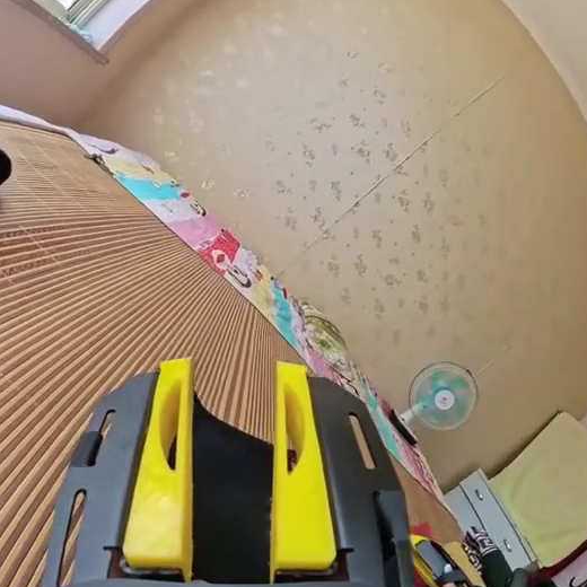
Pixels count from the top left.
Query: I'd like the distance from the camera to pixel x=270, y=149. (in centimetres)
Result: 151.1 cm
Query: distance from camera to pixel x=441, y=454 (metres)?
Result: 1.895 m
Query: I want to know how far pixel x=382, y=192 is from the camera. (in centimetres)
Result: 157.8 cm
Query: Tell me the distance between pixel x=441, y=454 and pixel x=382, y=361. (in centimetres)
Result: 88.5 cm
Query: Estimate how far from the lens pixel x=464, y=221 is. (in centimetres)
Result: 162.5 cm
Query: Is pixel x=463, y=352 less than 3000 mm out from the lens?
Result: Yes
